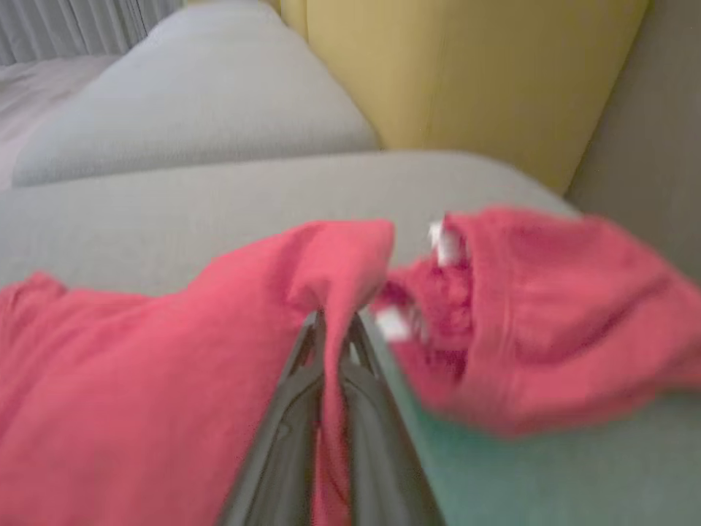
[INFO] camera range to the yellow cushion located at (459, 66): 48.3 centimetres
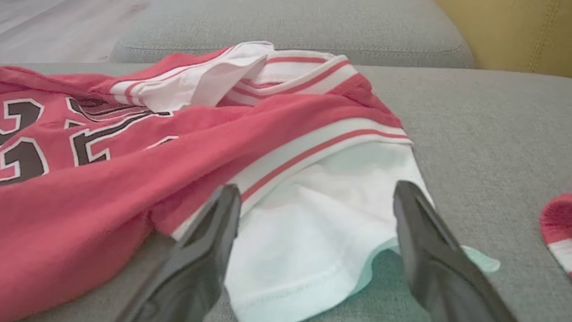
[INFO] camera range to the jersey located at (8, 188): 17.3 centimetres
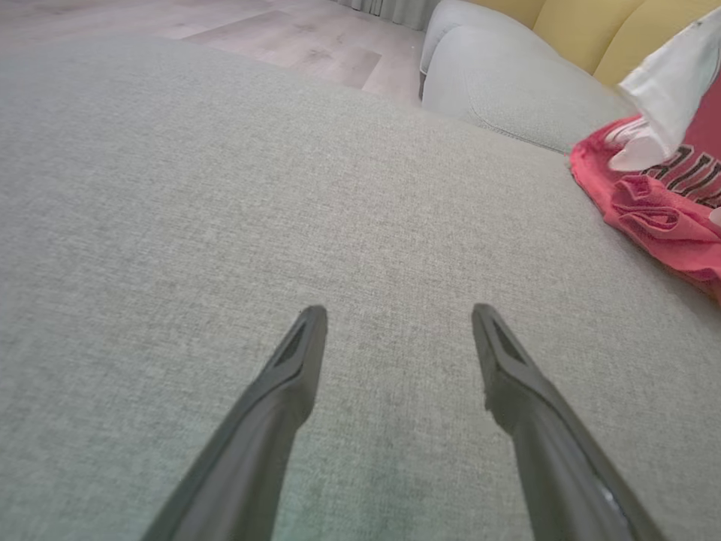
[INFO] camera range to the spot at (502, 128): 56.6 centimetres
